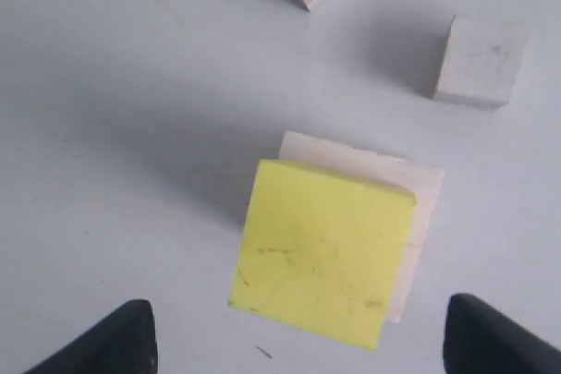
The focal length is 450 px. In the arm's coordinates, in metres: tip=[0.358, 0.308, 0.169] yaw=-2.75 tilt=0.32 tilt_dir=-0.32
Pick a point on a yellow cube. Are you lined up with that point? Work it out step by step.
Yellow cube: at (325, 237)
Where the gripper would land: (330, 274)
Offset right in the picture ~ -0.003 m
Offset up in the picture ~ 0.014 m
Picture right, in the arm's axes = (cos(yaw), sin(yaw)) = (cos(-2.75), sin(-2.75)) = (-0.924, -0.382)
Picture up, in the arm's axes = (-sin(yaw), cos(yaw)) = (0.382, -0.924)
Move = offset right * picture right + offset up * picture up = -0.003 * (-0.924, -0.382) + 0.014 * (0.382, -0.924) = (0.008, -0.012) m
New position = tip + move = (0.358, 0.308) + (0.008, -0.012) = (0.366, 0.296) m
Distance to move = sqrt(0.008**2 + (-0.012)**2) = 0.014 m
Lined up (within 0.02 m)? 0.014 < 0.02, so yes
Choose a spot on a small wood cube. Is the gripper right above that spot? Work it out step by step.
Small wood cube: at (481, 64)
Where the gripper would land: (330, 274)
Offset right in the picture ~ 0.062 m
Offset up in the picture ~ 0.091 m
Picture right, in the arm's axes = (cos(yaw), sin(yaw)) = (cos(-2.75), sin(-2.75)) = (-0.924, -0.382)
Picture up, in the arm's axes = (-sin(yaw), cos(yaw)) = (0.382, -0.924)
Move = offset right * picture right + offset up * picture up = 0.062 * (-0.924, -0.382) + 0.091 * (0.382, -0.924) = (-0.023, -0.108) m
New position = tip + move = (0.358, 0.308) + (-0.023, -0.108) = (0.335, 0.200) m
Distance to move = sqrt((-0.023)**2 + (-0.108)**2) = 0.110 m
Lined up (within 0.02 m)? 0.110 >= 0.02, so no
